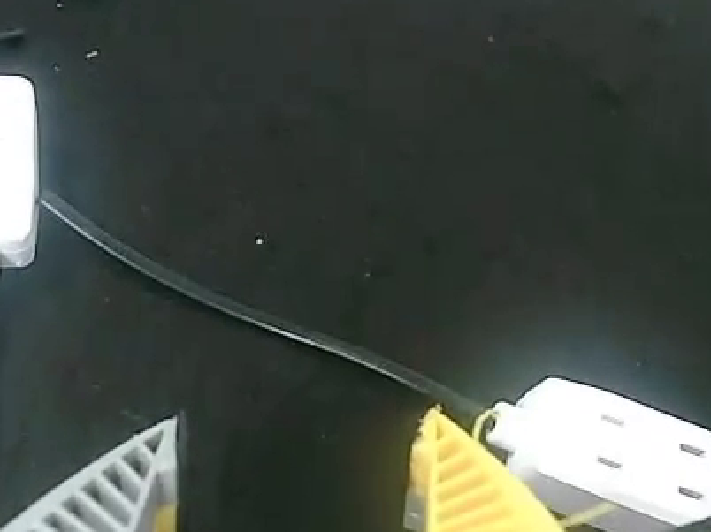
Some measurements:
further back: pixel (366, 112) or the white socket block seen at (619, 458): Pixel (366, 112)
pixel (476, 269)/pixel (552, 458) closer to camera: Pixel (552, 458)
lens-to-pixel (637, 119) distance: 30.7 cm
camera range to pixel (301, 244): 23.6 cm
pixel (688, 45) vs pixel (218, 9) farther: Pixel (688, 45)
